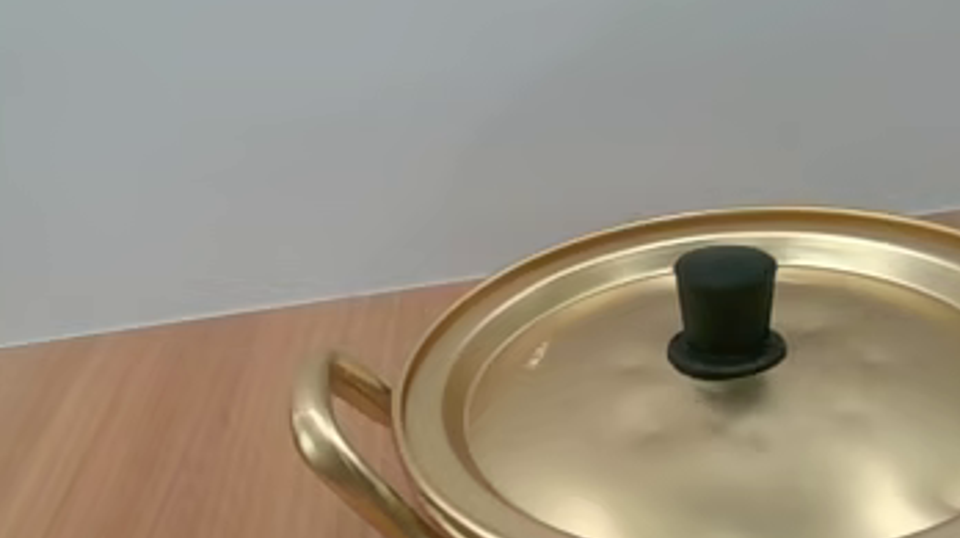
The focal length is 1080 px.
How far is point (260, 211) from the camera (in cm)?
48.2
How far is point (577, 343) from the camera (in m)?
0.292
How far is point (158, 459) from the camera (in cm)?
42.1
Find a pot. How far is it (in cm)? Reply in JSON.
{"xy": [754, 462], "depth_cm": 23.4}
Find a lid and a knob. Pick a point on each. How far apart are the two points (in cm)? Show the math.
Lid: pixel (773, 406), depth ≈ 24.6 cm
Knob: pixel (724, 340), depth ≈ 25.6 cm
Gap across the image ≈ 1.8 cm
Depth gap = 25.6 − 24.6 = 1.0 cm
Straight-line distance = √(gap across the image² + depth gap²) = √(1.8² + 1.0²) = 2.1 cm
